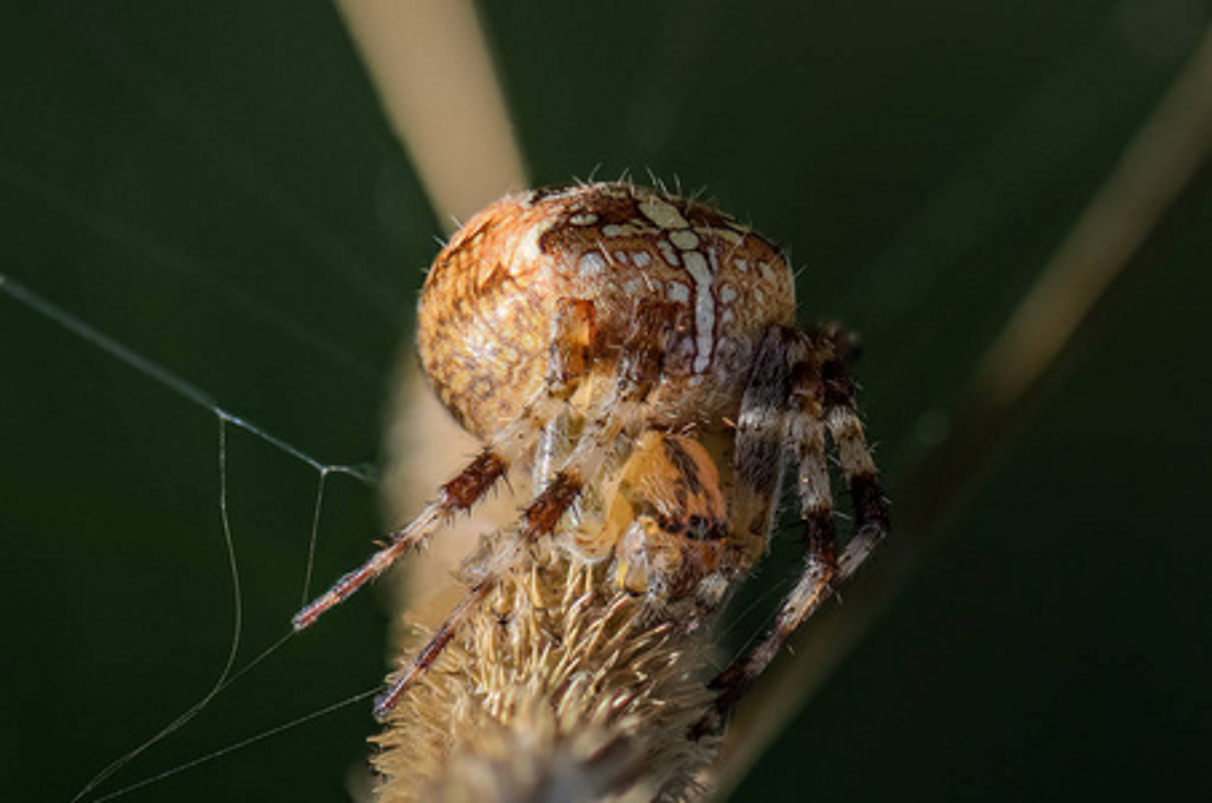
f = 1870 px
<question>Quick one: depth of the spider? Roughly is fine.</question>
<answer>About 2 inches.</answer>
